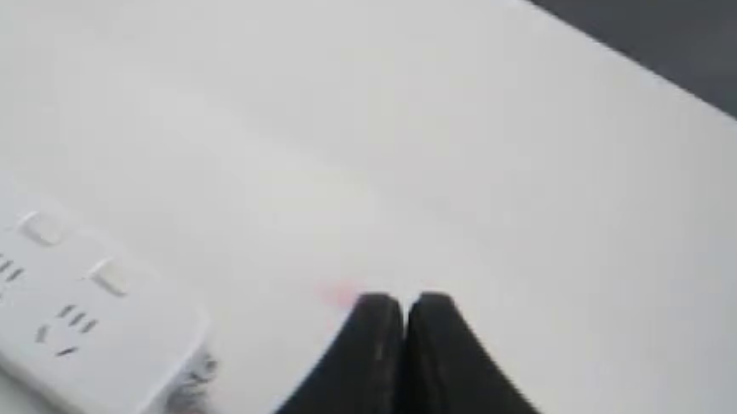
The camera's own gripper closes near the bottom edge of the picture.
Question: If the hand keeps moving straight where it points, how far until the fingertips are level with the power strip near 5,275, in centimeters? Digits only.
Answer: 23.9

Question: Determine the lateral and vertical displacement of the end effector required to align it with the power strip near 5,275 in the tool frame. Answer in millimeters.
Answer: left 173, down 107

